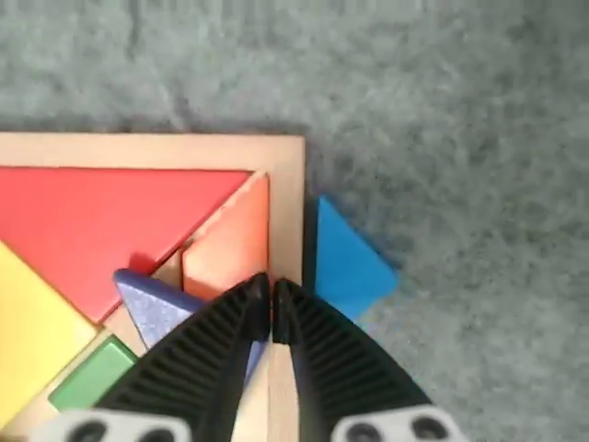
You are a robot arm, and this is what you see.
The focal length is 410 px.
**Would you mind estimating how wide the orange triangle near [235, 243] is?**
roughly 2.2 cm

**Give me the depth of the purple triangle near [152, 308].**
The camera is 11.9 cm from the purple triangle near [152, 308].

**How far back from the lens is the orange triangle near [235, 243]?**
About 12.0 cm from the camera.

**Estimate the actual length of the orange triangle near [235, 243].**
It comes to about 3.4 cm.

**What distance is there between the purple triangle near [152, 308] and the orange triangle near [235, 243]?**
They're about 3.0 cm apart.

